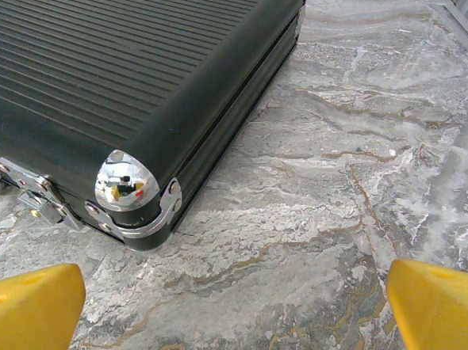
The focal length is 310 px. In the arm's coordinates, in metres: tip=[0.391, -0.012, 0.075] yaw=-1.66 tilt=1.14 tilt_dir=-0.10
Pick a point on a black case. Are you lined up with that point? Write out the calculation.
Black case: at (120, 57)
Where the gripper would land, going straight down: (234, 322)
Error right in the picture ≈ -0.052 m
Error up in the picture ≈ 0.098 m
Picture right, in the arm's axes = (cos(yaw), sin(yaw)) = (cos(-1.66), sin(-1.66)) = (-0.089, -0.996)
Picture up, in the arm's axes = (-sin(yaw), cos(yaw)) = (0.996, -0.089)
Move = error right · picture right + error up · picture up = -0.052 · (-0.089, -0.996) + 0.098 · (0.996, -0.089) = (0.102, 0.043) m
New position = tip + move = (0.391, -0.012) + (0.102, 0.043) = (0.493, 0.031) m
Length of the move = √(0.102² + 0.043²) = 0.111 m
Lined up (within 0.02 m)? 0.111 ≥ 0.02, so no
